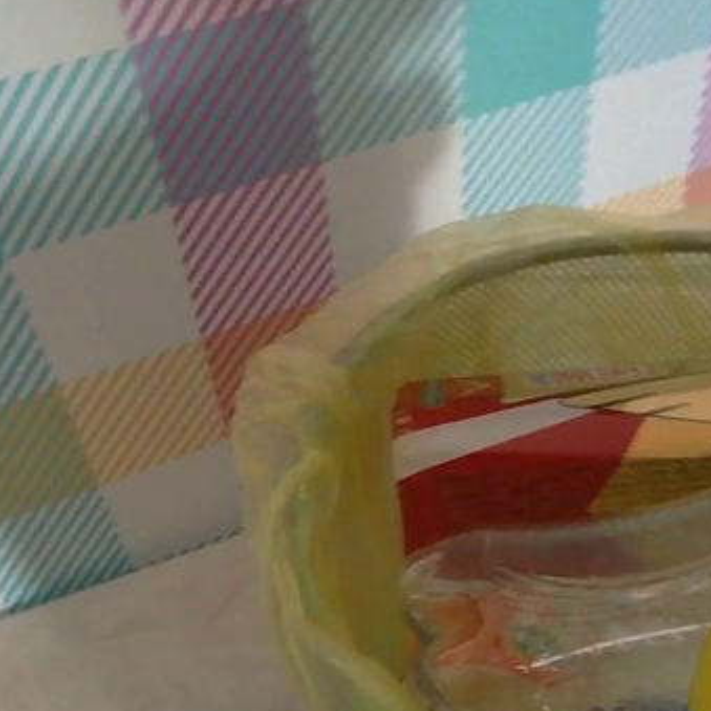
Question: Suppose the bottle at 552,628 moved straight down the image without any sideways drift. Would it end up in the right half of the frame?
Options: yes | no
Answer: yes

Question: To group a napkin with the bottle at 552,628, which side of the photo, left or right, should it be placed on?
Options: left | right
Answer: right

